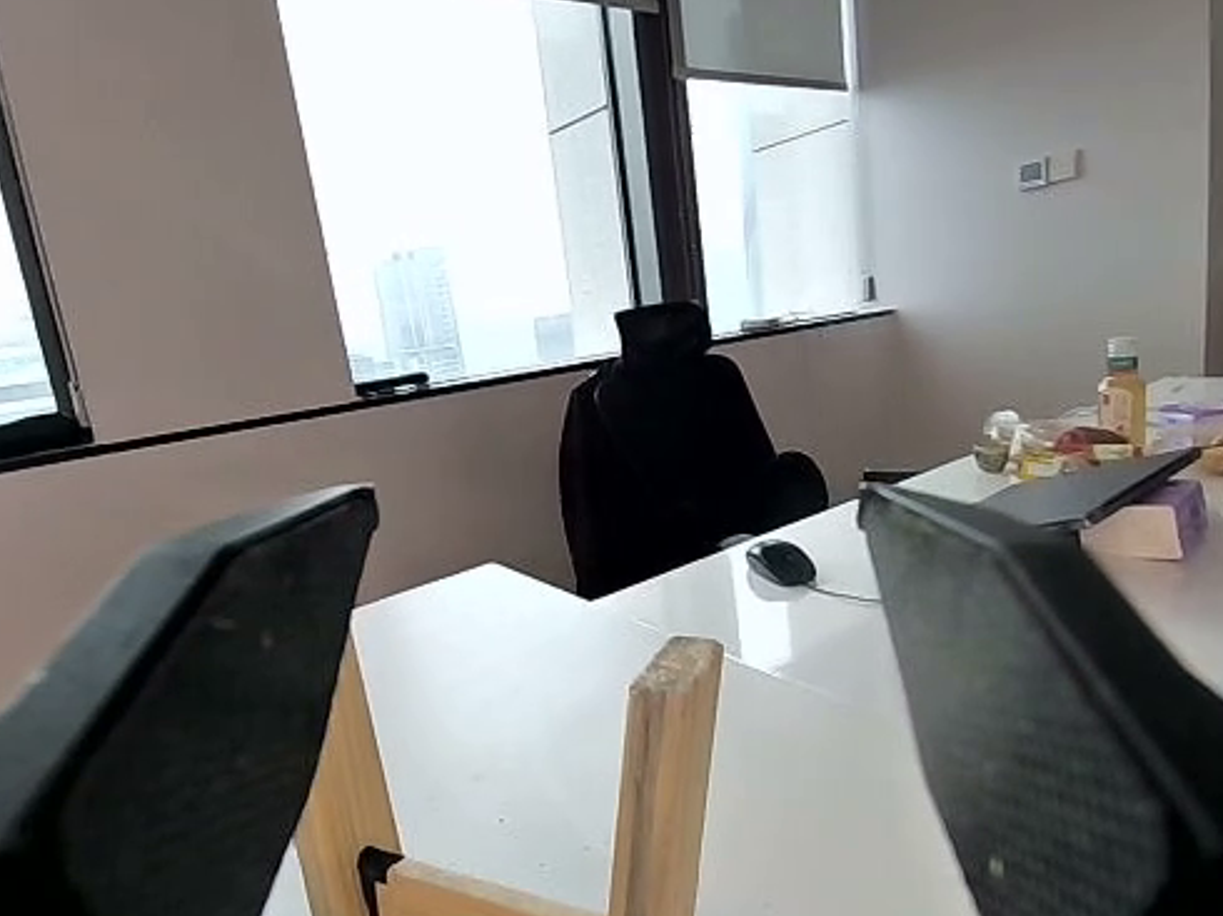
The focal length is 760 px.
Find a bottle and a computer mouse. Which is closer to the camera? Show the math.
Bottle: pixel (1121, 395), depth ~ 116.6 cm
Computer mouse: pixel (777, 562), depth ~ 89.9 cm
Compare the depths: 89.9 < 116.6
Closer to the camera: computer mouse
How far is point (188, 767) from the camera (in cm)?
6.6
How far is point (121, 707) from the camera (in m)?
0.059
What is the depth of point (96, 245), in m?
1.342
